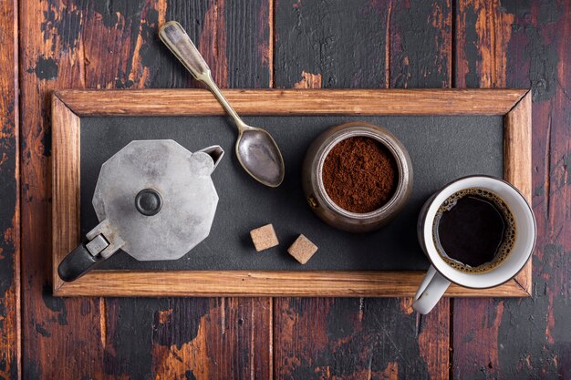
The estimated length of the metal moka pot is 0.140m.
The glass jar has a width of 0.077m.
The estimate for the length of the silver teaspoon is 0.146m.
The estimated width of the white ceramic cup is 0.078m.
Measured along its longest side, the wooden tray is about 0.356m.
